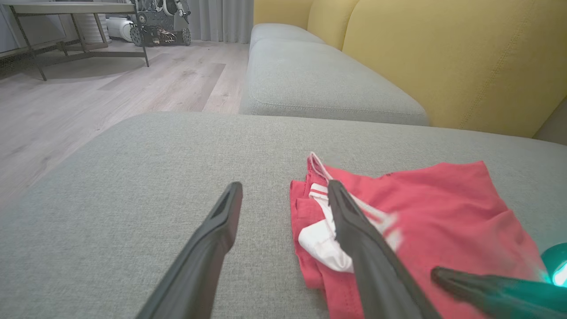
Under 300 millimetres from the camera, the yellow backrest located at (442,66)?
no
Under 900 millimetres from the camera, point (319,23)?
no
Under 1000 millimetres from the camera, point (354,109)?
yes
